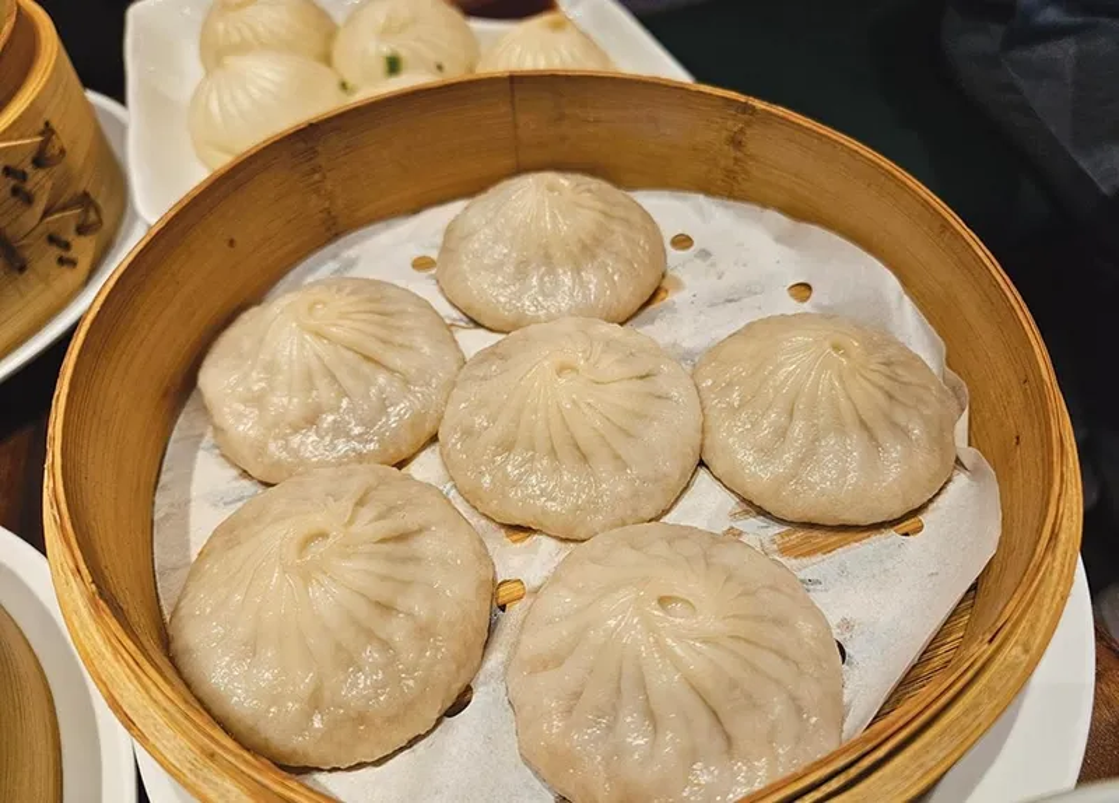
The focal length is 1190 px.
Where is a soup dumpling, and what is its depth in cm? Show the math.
Position in the image: (333, 617)
Edge pixels: (199, 698), (476, 533)
Apparent size = √((476 − 199)² + (698 − 533)²) = 322 px
Physical size ≈ 5.8 cm
Depth = focal length × physical size ÷ apparent size = 1190 × 5.8 ÷ 322 = 21.4 cm
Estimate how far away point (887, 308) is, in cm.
26.7
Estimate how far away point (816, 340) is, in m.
0.246
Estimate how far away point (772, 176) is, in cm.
28.3
